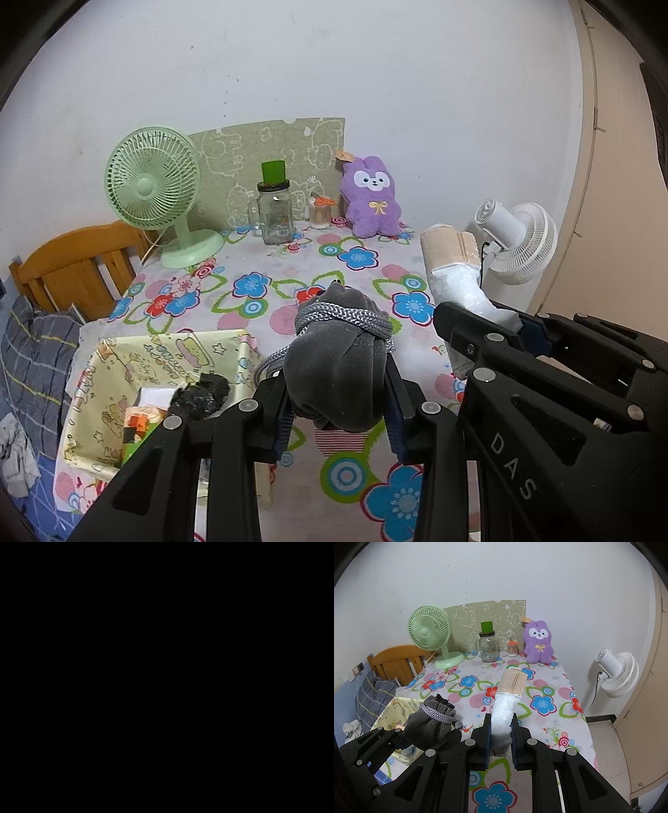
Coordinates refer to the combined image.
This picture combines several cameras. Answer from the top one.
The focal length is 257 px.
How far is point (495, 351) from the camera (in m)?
0.076
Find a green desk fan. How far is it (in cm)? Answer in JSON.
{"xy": [155, 187], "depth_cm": 35.4}
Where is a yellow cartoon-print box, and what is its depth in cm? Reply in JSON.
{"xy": [126, 376], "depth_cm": 22.4}
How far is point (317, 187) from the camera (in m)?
0.652
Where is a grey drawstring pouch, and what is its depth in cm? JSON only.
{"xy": [334, 359], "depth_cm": 8.2}
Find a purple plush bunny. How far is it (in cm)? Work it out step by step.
Pixel: (371, 197)
Edge pixels: (339, 197), (395, 191)
Span in pixels = √((395 - 339)² + (197 - 191)²) = 56 px
True span ≈ 13.5 cm
Depth = focal length × true span / span in pixels = 257 × 13.5 / 56 = 62.0 cm
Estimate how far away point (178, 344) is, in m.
0.221
